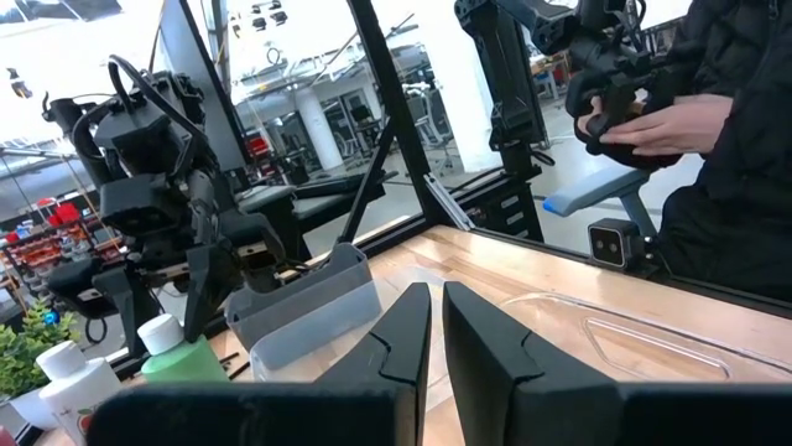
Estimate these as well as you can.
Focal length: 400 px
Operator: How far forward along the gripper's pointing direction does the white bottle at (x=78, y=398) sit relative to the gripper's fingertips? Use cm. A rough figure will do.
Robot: about 21 cm
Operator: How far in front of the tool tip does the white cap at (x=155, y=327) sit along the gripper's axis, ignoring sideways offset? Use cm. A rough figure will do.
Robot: about 17 cm
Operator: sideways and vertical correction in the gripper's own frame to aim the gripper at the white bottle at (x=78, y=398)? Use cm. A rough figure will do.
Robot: 32 cm left, 23 cm down
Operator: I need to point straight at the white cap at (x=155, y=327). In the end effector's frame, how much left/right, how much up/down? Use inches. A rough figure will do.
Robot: 8 in left, 5 in down
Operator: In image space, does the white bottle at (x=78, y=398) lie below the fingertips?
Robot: yes
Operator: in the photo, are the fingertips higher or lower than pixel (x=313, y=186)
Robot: lower
